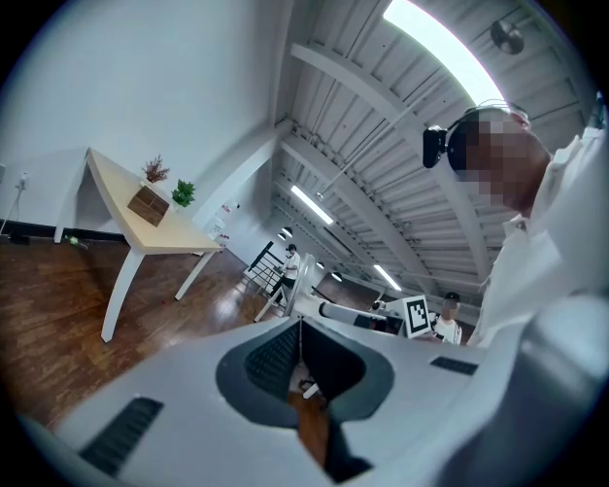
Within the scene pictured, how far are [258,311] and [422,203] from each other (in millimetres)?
3295

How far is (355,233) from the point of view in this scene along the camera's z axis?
428.2 centimetres

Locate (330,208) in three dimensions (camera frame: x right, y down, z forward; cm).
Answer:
(73.9, -98.8, 403.3)

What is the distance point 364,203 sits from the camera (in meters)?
2.60

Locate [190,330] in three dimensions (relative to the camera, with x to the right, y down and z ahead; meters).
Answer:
(-1.017, 0.785, 0.997)

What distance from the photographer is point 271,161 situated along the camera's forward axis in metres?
3.18

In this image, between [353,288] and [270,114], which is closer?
[270,114]

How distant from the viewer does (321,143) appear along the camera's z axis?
7.424 ft

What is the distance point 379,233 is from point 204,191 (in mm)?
3088

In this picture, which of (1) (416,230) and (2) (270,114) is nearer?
(2) (270,114)

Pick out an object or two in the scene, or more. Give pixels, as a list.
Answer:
- wood floor [50,308]

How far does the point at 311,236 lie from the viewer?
4978 mm

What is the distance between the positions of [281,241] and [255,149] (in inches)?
126.27

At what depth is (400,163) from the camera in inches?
65.09

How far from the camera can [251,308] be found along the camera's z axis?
7.630 feet

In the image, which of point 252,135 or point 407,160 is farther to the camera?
point 252,135

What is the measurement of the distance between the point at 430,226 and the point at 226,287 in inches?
147.19

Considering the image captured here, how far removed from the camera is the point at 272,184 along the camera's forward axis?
4.46 meters
